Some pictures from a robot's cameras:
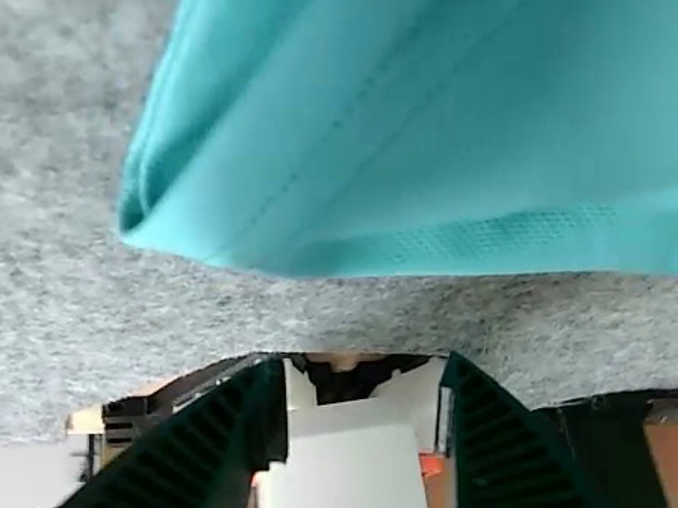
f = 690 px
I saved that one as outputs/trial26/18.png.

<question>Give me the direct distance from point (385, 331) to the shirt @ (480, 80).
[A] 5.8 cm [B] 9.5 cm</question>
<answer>B</answer>
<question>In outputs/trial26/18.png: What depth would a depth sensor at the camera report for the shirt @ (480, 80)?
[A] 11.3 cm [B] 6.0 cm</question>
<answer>A</answer>
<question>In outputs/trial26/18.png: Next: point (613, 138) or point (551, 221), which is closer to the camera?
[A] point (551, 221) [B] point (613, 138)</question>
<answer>B</answer>
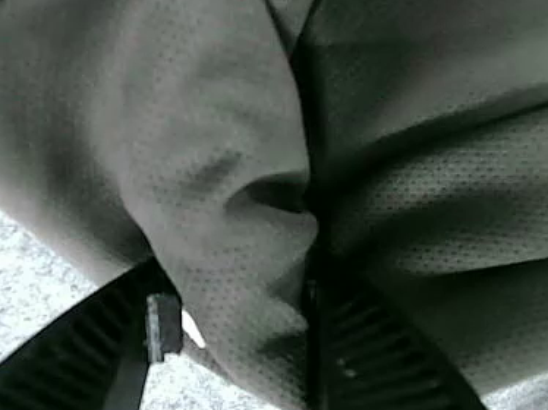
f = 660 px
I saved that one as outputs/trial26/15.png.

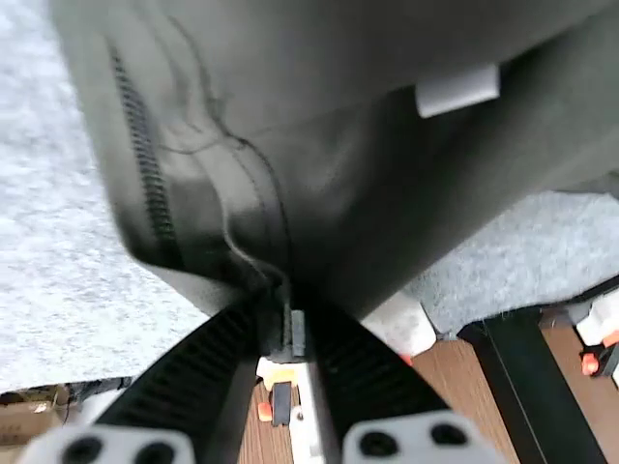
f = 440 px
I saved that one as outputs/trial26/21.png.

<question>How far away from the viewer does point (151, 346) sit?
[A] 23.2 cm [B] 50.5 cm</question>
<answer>A</answer>
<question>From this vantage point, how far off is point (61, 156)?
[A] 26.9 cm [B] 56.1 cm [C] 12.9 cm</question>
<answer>C</answer>
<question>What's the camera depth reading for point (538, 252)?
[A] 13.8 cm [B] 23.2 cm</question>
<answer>B</answer>
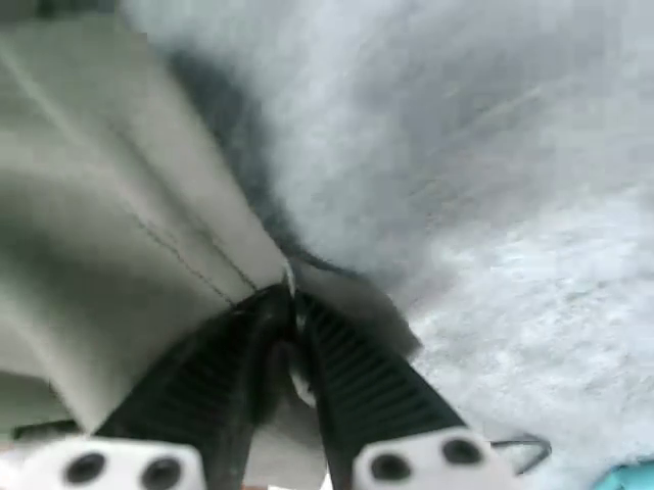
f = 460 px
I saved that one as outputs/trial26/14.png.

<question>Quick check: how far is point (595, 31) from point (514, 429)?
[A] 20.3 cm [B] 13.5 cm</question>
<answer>A</answer>
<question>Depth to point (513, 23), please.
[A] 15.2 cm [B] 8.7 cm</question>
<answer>B</answer>
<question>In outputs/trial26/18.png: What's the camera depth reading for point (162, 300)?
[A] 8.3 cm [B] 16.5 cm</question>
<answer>B</answer>
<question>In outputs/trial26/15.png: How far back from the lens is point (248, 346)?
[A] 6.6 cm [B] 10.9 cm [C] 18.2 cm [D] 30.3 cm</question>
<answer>B</answer>
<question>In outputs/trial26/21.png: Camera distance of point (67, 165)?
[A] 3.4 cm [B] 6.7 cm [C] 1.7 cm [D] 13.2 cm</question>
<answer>D</answer>
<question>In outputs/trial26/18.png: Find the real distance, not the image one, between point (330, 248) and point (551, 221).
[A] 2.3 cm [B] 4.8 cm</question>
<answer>B</answer>
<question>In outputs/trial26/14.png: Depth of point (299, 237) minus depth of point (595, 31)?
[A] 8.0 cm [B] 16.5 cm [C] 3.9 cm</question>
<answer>C</answer>
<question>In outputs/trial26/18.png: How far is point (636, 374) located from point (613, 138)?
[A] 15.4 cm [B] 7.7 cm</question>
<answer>A</answer>
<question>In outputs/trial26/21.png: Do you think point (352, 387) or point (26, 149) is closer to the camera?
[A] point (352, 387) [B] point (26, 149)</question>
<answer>A</answer>
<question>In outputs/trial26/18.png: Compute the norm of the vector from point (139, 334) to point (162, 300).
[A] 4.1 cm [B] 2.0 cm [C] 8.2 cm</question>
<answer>B</answer>
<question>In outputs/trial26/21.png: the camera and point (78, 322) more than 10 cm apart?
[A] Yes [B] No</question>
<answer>A</answer>
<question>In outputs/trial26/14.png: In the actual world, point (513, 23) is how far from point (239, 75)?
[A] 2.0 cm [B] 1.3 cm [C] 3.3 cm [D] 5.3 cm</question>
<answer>D</answer>
